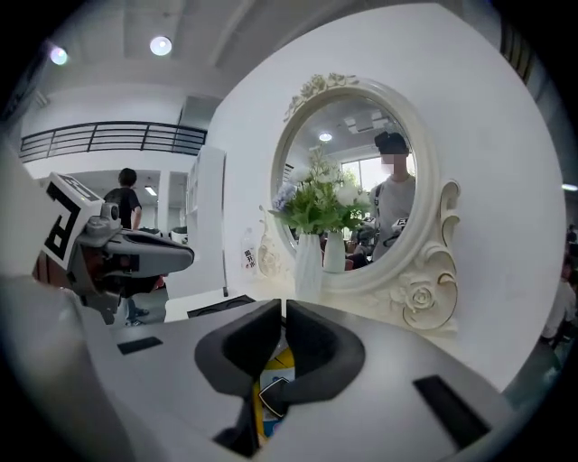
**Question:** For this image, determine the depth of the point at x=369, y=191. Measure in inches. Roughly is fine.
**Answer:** 13 inches

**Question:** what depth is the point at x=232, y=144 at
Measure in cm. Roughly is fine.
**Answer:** 110 centimetres

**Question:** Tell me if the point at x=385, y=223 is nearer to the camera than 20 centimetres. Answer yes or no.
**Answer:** No

